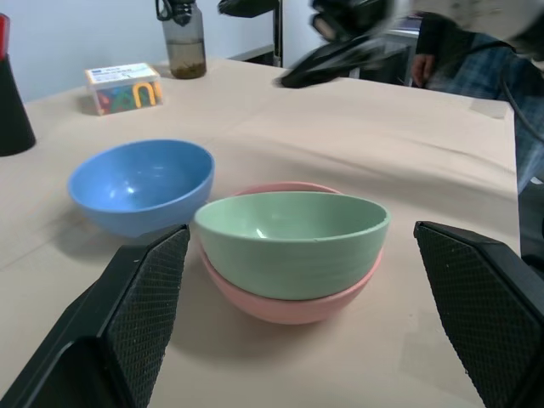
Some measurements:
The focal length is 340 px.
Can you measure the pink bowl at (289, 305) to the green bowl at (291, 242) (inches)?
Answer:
Around 1.7in, point to point.
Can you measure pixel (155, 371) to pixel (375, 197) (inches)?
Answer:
Around 13.3in, point to point.
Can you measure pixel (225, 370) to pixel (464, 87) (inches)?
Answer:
Around 36.7in, point to point.
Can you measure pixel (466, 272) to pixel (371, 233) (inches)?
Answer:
Around 4.5in, point to point.
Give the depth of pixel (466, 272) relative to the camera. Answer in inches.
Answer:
Somewhere near 3.0in.
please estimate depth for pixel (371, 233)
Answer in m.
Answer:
Approximately 0.191m.
